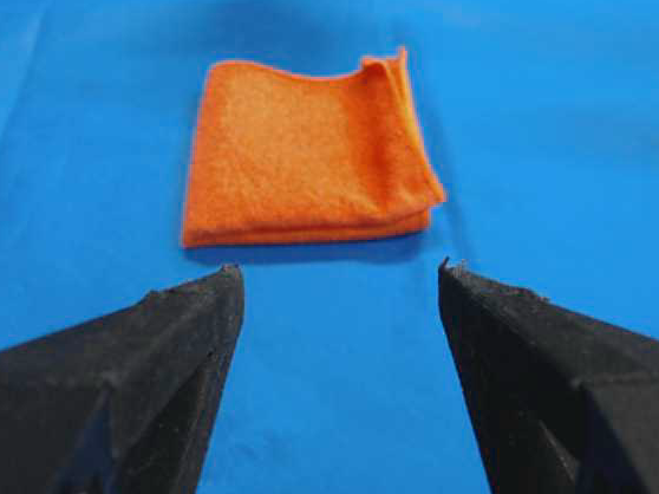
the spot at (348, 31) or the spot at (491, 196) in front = spot at (491, 196)
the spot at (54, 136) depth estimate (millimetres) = 480
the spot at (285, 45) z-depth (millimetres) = 557
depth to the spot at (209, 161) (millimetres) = 447
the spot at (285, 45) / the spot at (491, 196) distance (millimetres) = 209
